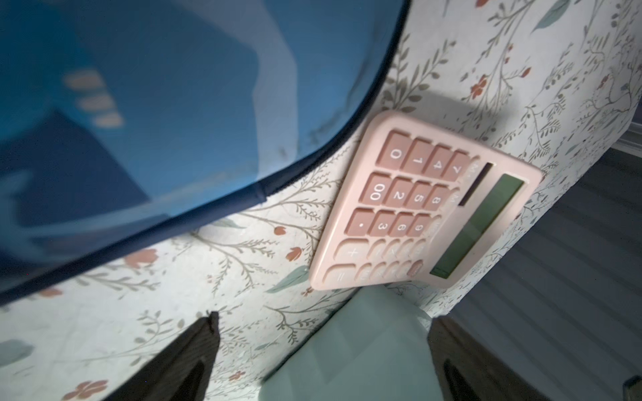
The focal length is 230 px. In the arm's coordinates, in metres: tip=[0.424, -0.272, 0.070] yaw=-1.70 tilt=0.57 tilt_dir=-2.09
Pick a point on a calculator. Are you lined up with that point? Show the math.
Calculator: pixel (433, 194)
Where the gripper would land: (275, 244)
Gap right in the picture ≈ 0.095 m
Gap up in the picture ≈ 0.014 m
Picture right, in the arm's axes = (cos(yaw), sin(yaw)) = (cos(-1.70), sin(-1.70)) = (-0.129, -0.992)
Picture up, in the arm's axes = (-sin(yaw), cos(yaw)) = (0.992, -0.129)
Move = gap right * picture right + gap up * picture up = 0.095 * (-0.129, -0.992) + 0.014 * (0.992, -0.129) = (0.002, -0.096) m
Target = tip + move = (0.424, -0.272) + (0.002, -0.096) = (0.426, -0.368) m
Length of the move = sqrt(0.002^2 + (-0.096)^2) = 0.096 m
Lined up (within 0.02 m)? 0.096 >= 0.02, so no
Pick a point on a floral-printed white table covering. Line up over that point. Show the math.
Floral-printed white table covering: pixel (522, 74)
Where the gripper would land: (275, 244)
Gap right in the picture ≈ 0.188 m
Gap up in the picture ≈ 0.065 m
Picture right, in the arm's axes = (cos(yaw), sin(yaw)) = (cos(-1.70), sin(-1.70)) = (-0.129, -0.992)
Picture up, in the arm's axes = (-sin(yaw), cos(yaw)) = (0.992, -0.129)
Move = gap right * picture right + gap up * picture up = 0.188 * (-0.129, -0.992) + 0.065 * (0.992, -0.129) = (0.040, -0.195) m
Target = tip + move = (0.424, -0.272) + (0.040, -0.195) = (0.464, -0.467) m
Length of the move = sqrt(0.040^2 + (-0.195)^2) = 0.199 m
Lined up before the move (within 0.02 m)? 0.199 >= 0.02, so no
